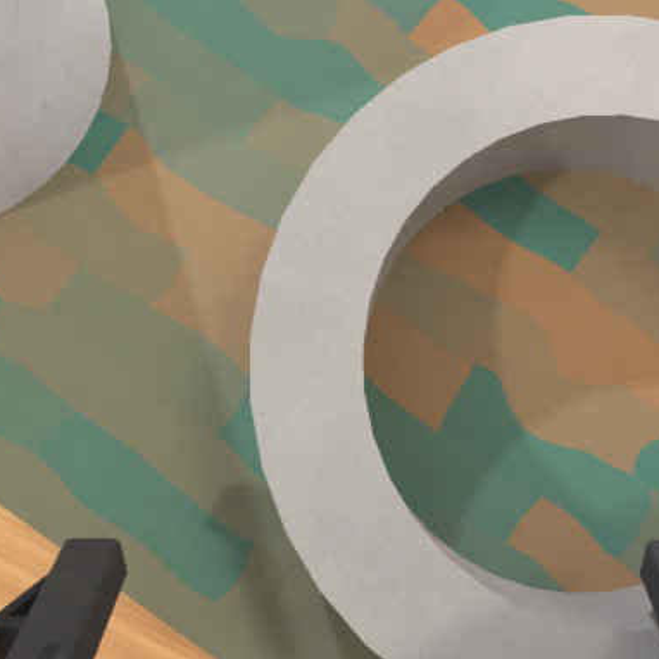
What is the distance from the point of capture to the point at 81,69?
0.130 metres

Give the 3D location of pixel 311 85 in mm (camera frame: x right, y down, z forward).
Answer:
(-3, -46, 139)

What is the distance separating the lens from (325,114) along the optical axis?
0.453 feet

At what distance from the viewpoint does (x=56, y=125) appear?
12.9cm

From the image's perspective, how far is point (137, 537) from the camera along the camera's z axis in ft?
0.424

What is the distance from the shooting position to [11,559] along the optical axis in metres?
0.132

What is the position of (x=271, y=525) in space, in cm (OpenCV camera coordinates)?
(-1.0, 3.4, 12.9)

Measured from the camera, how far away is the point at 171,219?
0.137 meters

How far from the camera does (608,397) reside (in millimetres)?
129

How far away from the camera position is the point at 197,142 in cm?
13.8

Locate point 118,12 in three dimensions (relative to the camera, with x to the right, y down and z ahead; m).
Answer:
(-0.040, -0.060, 0.142)

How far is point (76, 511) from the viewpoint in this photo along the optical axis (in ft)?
0.428
